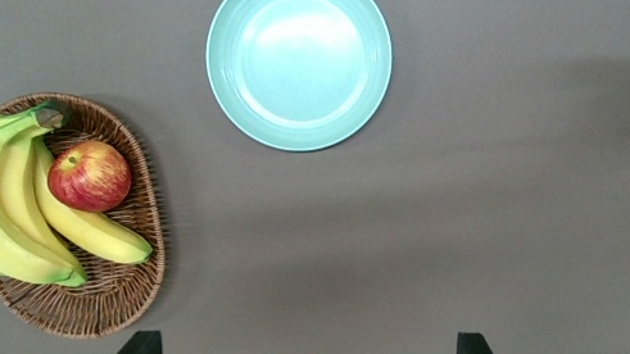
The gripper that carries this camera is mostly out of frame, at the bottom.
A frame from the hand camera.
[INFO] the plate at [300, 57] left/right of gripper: left
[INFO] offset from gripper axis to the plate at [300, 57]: left by 1.4 inches, up by 5.4 inches
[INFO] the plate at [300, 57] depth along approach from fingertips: 15.5 inches
